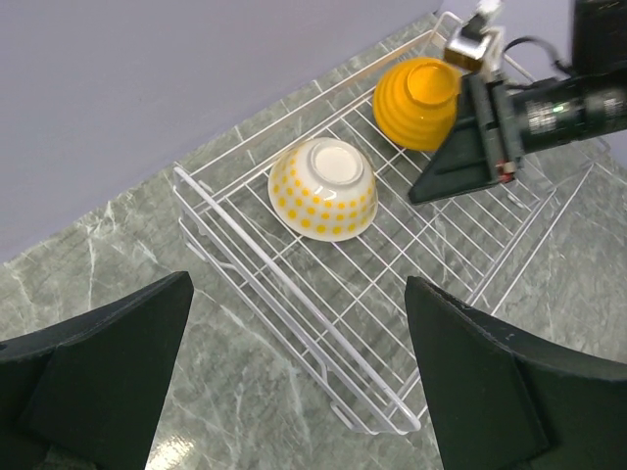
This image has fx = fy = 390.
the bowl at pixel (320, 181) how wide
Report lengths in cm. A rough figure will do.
Close to 11 cm.

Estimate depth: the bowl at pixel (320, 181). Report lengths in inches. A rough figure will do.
I'd say 14 in.

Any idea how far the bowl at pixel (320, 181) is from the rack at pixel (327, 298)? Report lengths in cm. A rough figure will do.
Around 13 cm, point to point.

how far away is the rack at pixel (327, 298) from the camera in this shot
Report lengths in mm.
Looks like 418 mm.

